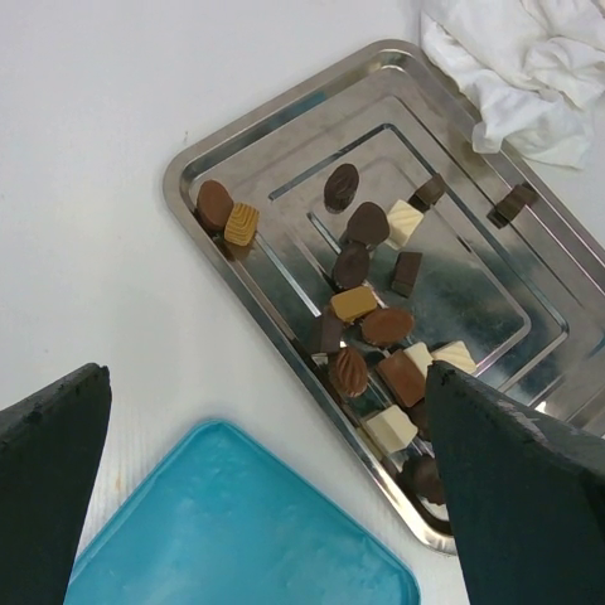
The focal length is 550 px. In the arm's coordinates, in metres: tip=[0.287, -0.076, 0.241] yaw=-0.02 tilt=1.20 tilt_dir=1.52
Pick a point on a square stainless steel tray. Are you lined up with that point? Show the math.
Square stainless steel tray: pixel (522, 293)
Spot straight below the gripper: (242, 438)
Error right in the image ~ 0.214 m
Error up in the image ~ 0.109 m
Image right, in the arm's axes = (cos(yaw), sin(yaw)) = (cos(-0.02), sin(-0.02)) = (1.000, -0.020)
Image up, in the arm's axes = (-sin(yaw), cos(yaw)) = (0.020, 1.000)
Move = error right * image right + error up * image up = 0.214 * (1.000, -0.020) + 0.109 * (0.020, 1.000) = (0.216, 0.105) m
Goal = tip + move = (0.287, -0.076) + (0.216, 0.105) = (0.503, 0.029) m
Distance to move = sqrt(0.216**2 + 0.105**2) = 0.240 m
Lined up (within 0.02 m)? 0.240 >= 0.02, so no
